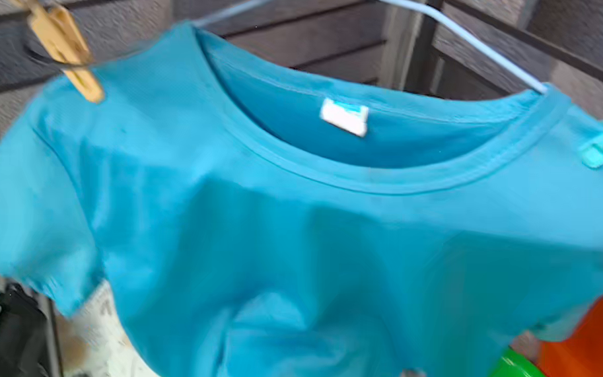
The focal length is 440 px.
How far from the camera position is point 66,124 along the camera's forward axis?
25.7 centimetres

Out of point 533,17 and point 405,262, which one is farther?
point 533,17

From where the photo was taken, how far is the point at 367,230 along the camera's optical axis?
27.7 cm

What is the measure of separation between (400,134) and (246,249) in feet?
0.396

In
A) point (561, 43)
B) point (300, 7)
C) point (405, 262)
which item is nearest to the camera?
point (405, 262)

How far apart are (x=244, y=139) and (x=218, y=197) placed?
3.7 centimetres

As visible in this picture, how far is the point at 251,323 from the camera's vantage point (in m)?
0.345

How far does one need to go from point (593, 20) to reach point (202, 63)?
0.607 meters

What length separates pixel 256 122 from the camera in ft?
0.923

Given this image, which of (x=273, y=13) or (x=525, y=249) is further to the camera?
(x=273, y=13)

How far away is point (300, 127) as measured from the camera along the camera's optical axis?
0.934 ft

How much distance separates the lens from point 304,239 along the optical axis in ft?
0.926

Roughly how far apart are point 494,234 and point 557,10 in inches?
21.27

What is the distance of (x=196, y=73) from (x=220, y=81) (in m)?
0.015

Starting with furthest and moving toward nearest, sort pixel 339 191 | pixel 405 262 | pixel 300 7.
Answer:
1. pixel 300 7
2. pixel 405 262
3. pixel 339 191

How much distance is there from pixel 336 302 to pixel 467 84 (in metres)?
0.634

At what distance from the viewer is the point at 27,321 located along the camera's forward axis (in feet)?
1.340

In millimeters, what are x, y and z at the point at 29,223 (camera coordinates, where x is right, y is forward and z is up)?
(-192, 291, -23)

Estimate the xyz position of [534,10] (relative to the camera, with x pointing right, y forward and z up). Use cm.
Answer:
(34.1, 69.7, 25.1)

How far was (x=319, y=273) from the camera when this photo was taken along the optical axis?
0.990 ft

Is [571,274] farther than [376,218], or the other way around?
[571,274]

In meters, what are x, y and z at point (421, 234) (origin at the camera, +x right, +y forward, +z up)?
(0.066, 0.272, -0.023)

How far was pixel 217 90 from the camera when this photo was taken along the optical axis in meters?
0.255
